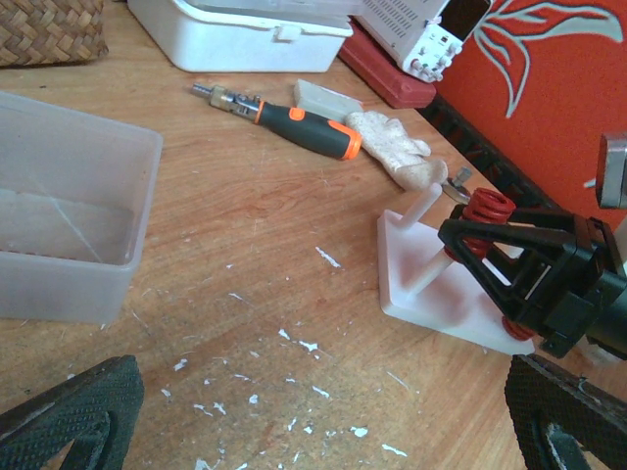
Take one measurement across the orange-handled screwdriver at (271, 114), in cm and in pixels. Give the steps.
True size ≈ 18.8 cm
Opposite edges: (194, 84), (359, 150)
Apparent size = √((359 − 194)² + (150 − 84)²) = 178 px
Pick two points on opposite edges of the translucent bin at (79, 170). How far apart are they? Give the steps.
True size ≈ 12.1 cm
Opposite edges: (68, 320), (81, 113)
Apparent size = √((81 − 68)² + (320 − 113)²) = 207 px
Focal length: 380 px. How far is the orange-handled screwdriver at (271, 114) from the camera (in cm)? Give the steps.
Distance from the camera = focal length × true size ÷ apparent size = 380 × 18.8 ÷ 178 = 40.1 cm
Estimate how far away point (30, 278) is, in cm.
17.2
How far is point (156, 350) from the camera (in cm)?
23.0
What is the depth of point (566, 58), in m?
0.56
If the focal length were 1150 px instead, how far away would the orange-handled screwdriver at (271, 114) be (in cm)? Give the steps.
Distance from the camera = focal length × true size ÷ apparent size = 1150 × 18.8 ÷ 178 = 121.5 cm
